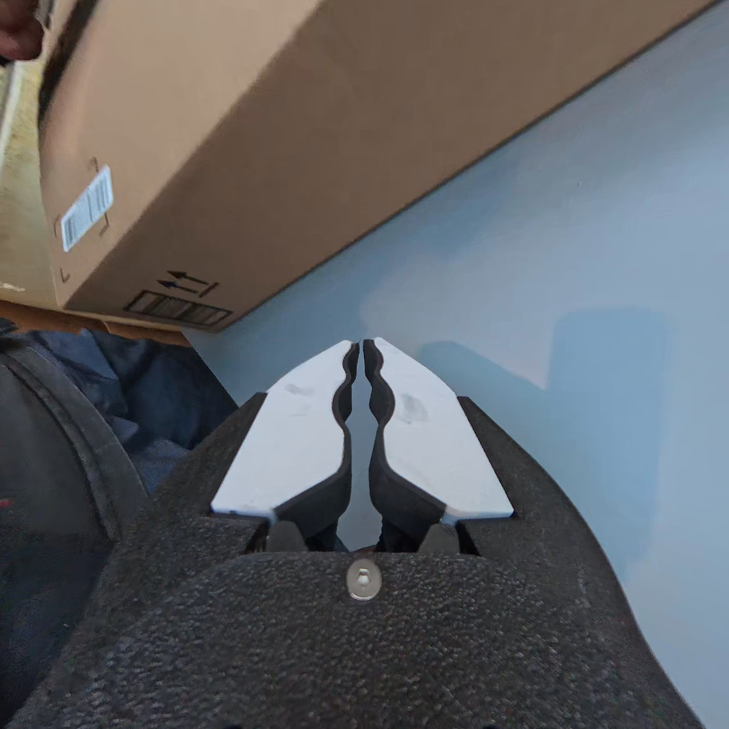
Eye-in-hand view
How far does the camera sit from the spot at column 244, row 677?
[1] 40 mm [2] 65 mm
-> 1
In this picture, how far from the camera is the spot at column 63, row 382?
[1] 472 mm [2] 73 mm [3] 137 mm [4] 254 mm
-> 4
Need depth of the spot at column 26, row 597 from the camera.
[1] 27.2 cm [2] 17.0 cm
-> 2
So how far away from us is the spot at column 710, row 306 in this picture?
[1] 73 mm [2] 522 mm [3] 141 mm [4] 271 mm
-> 3
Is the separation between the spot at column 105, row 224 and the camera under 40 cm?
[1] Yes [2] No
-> 1
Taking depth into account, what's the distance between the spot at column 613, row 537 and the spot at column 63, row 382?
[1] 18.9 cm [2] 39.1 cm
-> 2
